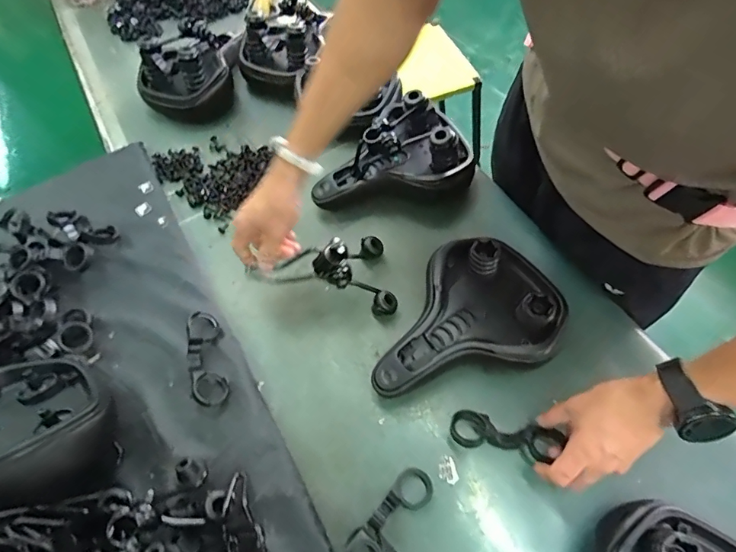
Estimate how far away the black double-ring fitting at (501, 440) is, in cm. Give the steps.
Opposite edges: (450, 425), (563, 447)
Physical span ~ 13.2 cm
Span in the image = sqrt((563 - 450)**2 + (447 - 425)**2) = 115 px
Focal length ~ 440 px
Depth = focal length * physical span / span in the image = 440 * 13.2 / 115 = 50.5 cm
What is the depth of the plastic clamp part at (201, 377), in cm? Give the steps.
Opposite edges: (201, 311), (212, 407)
Physical span ~ 12.4 cm
Span in the image = sqrt((212 - 201)**2 + (407 - 311)**2) = 97 px
Depth = focal length * physical span / span in the image = 440 * 12.4 / 97 = 56.2 cm
